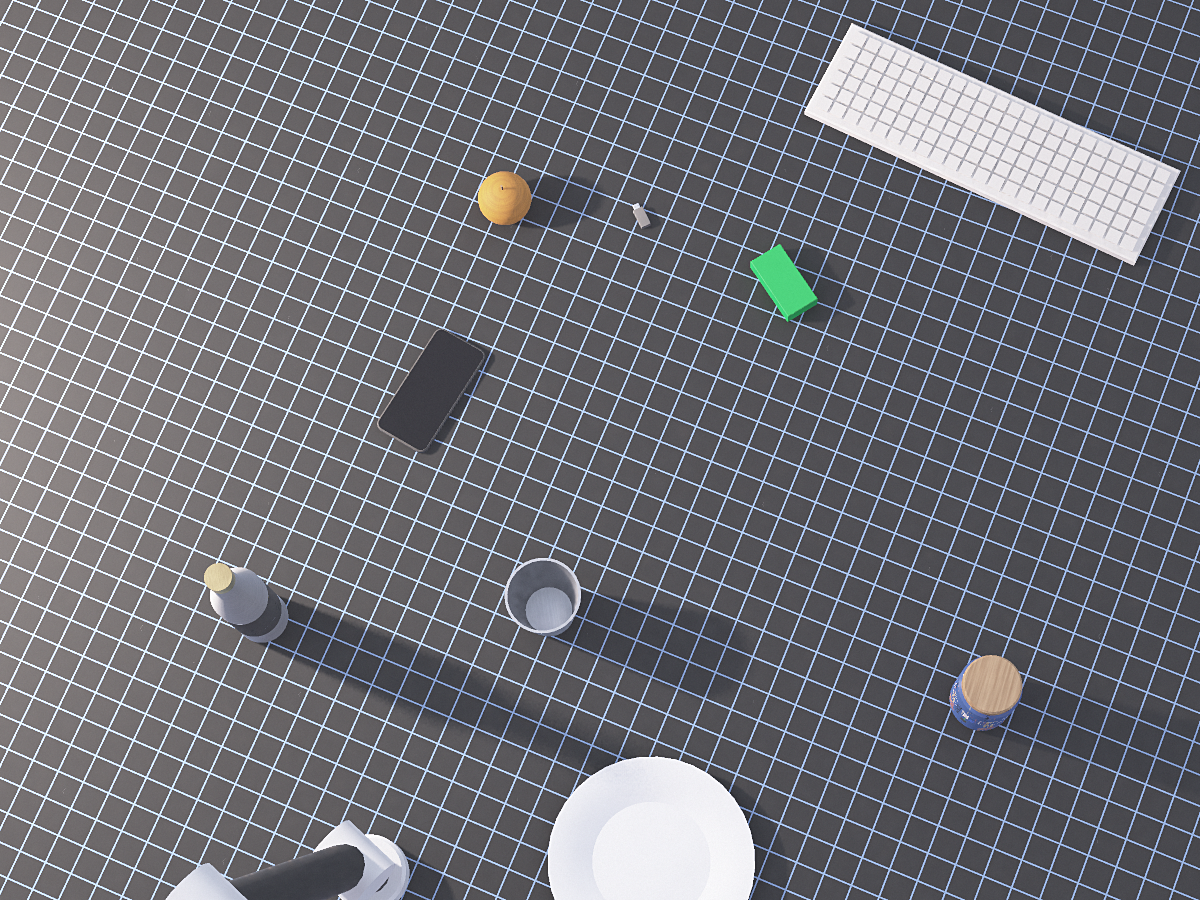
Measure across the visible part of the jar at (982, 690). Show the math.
Real span ~ 6.6 cm
Edges: (960, 675), (1012, 710)
Span in pixels = sqrt((1012 - 960)**2 + (710 - 675)**2) = 63 px
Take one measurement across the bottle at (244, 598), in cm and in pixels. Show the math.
Real span ~ 5.7 cm
Edges: (227, 620), (261, 580)
Span in pixels = sqrt((261 - 227)**2 + (620 - 580)**2) = 52 px
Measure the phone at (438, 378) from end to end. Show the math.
Real span ~ 14.3 cm
Edges: (399, 440), (463, 340)
Span in pixels = sqrt((463 - 399)**2 + (440 - 340)**2) = 119 px
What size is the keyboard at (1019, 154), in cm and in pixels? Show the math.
Real span ~ 43.2 cm
Edges: (828, 67), (1156, 217)
Span in pixels = sqrt((1156 - 828)**2 + (217 - 67)**2) = 361 px
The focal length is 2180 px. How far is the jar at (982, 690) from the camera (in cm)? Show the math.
Depth = focal length * real span / span in pixels = 2180 * 6.6 / 63 = 228.4 cm
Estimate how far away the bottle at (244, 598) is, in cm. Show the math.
Depth = focal length * real span / span in pixels = 2180 * 5.7 / 52 = 239.0 cm
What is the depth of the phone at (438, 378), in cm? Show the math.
Depth = focal length * real span / span in pixels = 2180 * 14.3 / 119 = 262.0 cm
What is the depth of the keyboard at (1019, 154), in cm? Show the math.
Depth = focal length * real span / span in pixels = 2180 * 43.2 / 361 = 260.9 cm
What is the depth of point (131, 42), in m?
2.728
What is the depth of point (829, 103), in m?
2.636
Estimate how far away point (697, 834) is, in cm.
243.1
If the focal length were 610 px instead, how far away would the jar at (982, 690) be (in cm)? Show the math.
Depth = focal length * real span / span in pixels = 610 * 6.6 / 63 = 63.9 cm
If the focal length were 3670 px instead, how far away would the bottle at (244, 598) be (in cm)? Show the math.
Depth = focal length * real span / span in pixels = 3670 * 5.7 / 52 = 402.3 cm
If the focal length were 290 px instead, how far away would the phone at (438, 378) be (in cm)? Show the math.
Depth = focal length * real span / span in pixels = 290 * 14.3 / 119 = 34.8 cm
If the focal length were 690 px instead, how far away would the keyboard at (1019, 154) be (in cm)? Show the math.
Depth = focal length * real span / span in pixels = 690 * 43.2 / 361 = 82.6 cm
